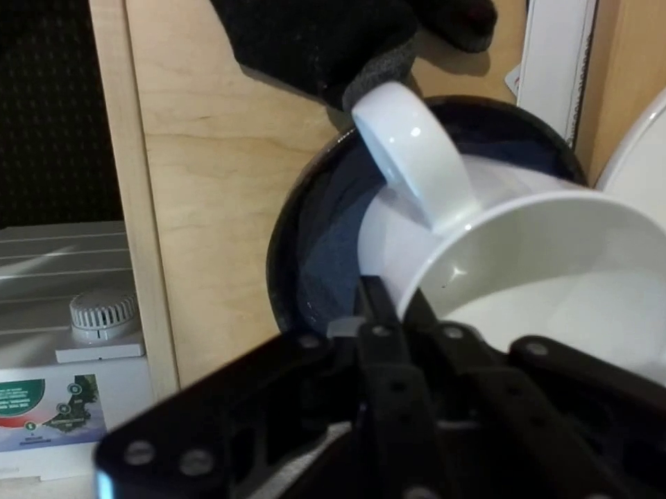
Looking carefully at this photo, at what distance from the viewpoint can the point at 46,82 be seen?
0.924 m

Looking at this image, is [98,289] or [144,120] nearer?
[144,120]

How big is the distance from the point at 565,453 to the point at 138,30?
0.978ft

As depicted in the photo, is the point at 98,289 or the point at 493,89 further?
the point at 98,289

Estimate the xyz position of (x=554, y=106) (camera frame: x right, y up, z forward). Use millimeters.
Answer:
(142, 92, 338)

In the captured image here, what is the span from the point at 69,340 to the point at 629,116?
481 mm

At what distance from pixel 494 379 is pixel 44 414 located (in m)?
0.492

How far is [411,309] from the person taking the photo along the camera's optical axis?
150mm

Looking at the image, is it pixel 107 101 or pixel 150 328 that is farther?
pixel 150 328

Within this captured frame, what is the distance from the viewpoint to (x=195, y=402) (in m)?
0.095

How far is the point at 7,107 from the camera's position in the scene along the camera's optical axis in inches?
36.52

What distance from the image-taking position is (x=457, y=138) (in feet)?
0.998

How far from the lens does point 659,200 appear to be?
0.323 metres

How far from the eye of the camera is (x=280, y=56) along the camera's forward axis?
0.937 ft

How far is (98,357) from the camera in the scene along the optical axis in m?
0.457

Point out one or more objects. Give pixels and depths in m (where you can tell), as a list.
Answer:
- cup [558,278]
- bowl [320,240]: 0.317 m

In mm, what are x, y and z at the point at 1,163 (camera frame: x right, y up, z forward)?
(-652, 169, 965)

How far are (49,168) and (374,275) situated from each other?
1013 millimetres
